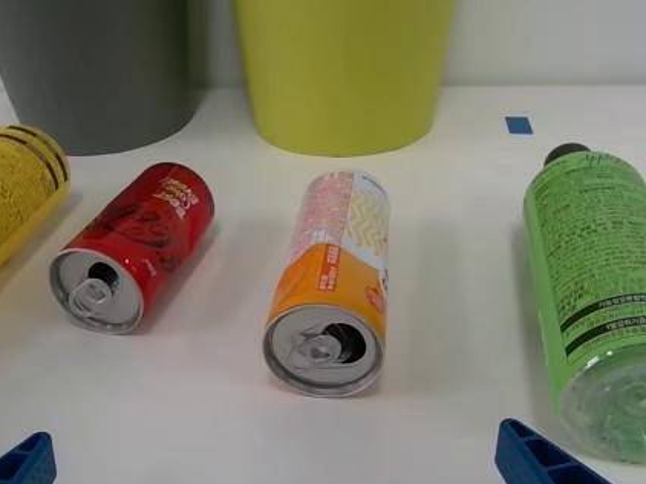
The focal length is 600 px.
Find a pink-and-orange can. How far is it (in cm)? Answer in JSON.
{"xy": [336, 279], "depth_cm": 25.8}
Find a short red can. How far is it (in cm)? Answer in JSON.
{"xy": [138, 244], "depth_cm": 30.5}
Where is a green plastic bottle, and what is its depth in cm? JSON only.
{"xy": [594, 287], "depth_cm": 23.1}
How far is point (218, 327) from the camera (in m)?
0.316
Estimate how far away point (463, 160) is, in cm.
46.0
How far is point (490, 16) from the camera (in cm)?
55.3
